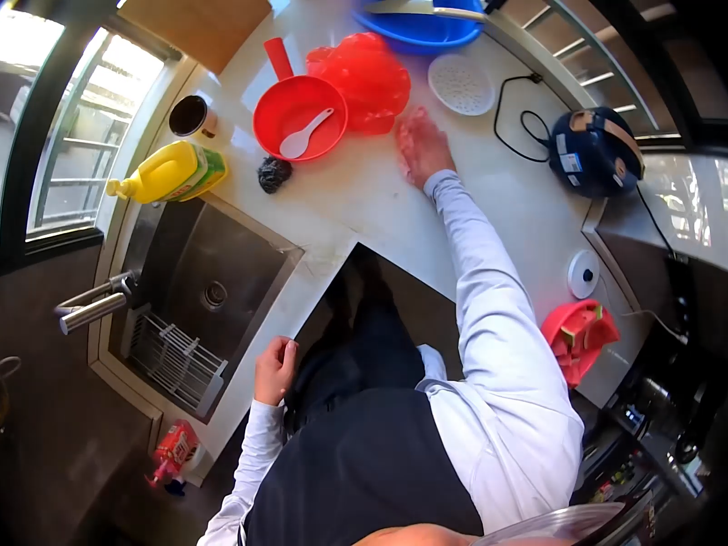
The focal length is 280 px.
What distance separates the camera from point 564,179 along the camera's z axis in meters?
0.57

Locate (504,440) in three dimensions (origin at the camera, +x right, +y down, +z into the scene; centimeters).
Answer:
(13.2, 15.0, 19.8)

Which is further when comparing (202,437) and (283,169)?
(202,437)

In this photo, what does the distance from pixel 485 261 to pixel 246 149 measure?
556 millimetres

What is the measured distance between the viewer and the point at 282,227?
59.6cm

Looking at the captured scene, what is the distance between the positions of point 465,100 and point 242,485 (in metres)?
0.94

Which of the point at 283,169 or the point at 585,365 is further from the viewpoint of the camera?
the point at 585,365

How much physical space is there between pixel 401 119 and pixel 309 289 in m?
0.43

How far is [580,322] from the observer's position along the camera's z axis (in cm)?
56.2

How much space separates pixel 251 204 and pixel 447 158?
0.44 m

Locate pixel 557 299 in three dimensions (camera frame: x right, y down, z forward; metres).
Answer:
(0.566, 0.071, 0.672)

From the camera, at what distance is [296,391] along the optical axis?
61.2 centimetres

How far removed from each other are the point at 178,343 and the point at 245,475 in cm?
47.9

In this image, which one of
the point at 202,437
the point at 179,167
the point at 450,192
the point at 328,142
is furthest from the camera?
the point at 202,437

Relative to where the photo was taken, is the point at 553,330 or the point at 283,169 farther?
the point at 553,330

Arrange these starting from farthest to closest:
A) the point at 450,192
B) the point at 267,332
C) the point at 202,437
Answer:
1. the point at 202,437
2. the point at 267,332
3. the point at 450,192

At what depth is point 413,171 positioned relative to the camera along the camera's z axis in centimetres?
55.5

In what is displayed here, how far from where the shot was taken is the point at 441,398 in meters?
0.30

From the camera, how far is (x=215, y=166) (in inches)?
18.12

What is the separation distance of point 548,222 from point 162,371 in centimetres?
125.4

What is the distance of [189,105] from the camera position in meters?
0.43

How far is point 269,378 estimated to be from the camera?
449 mm

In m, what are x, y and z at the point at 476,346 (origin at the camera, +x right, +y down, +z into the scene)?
(0.144, 0.091, 0.327)
